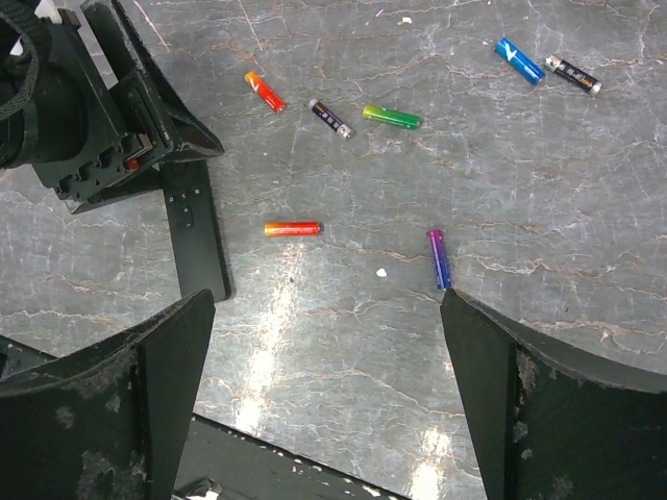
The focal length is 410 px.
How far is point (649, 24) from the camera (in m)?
0.29
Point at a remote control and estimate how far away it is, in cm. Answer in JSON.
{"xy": [186, 184], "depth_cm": 33.2}
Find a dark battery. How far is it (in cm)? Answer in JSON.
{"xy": [591, 85], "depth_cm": 28.3}
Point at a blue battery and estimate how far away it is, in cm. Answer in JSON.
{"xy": [532, 72], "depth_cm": 29.1}
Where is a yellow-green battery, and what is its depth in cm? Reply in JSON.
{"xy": [373, 114], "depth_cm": 31.1}
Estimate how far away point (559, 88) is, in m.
0.30
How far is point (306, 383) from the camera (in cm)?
31.0
